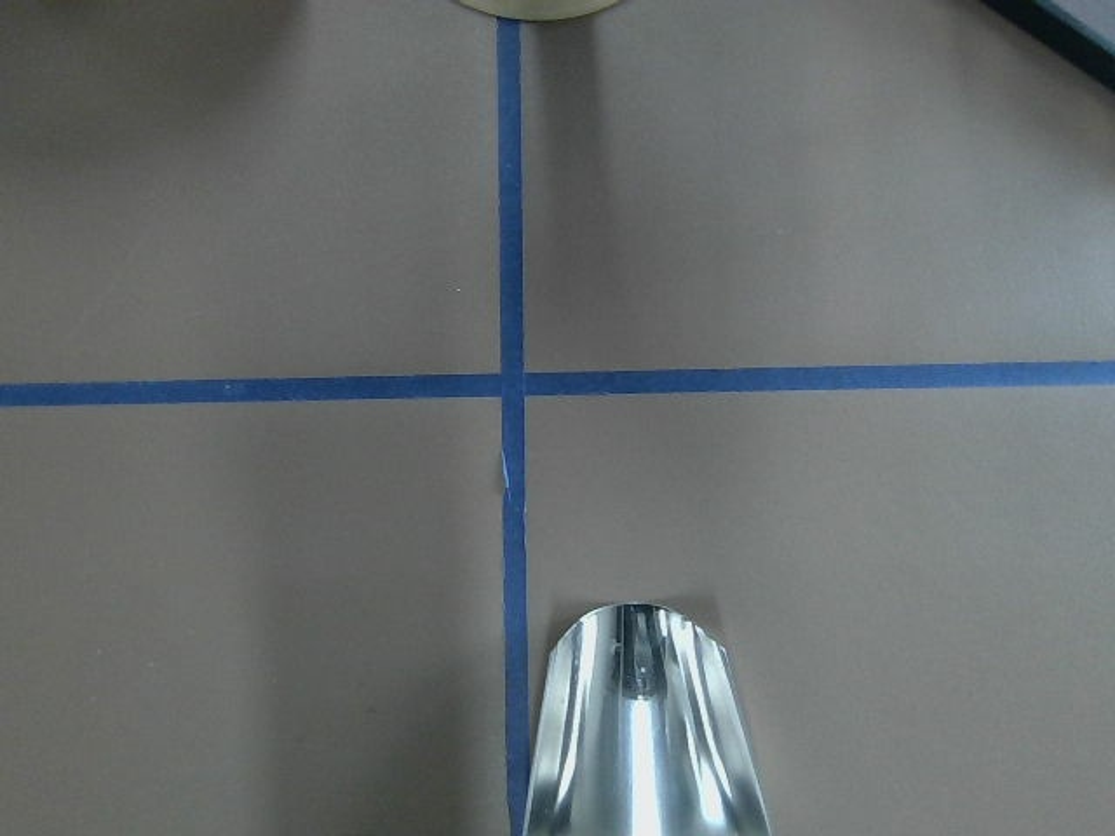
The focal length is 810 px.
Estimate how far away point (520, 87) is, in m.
0.350
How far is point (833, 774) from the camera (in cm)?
34.2
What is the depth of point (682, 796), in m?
0.320
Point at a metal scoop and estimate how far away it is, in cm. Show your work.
Pixel: (640, 748)
Edge pixels: (540, 719), (743, 719)
Size in pixels = 743 - 540 = 203 px
Actual size ~ 8.2 cm
Distance = focal length * actual size / size in pixels = 810 * 8.2 / 203 = 32.7 cm
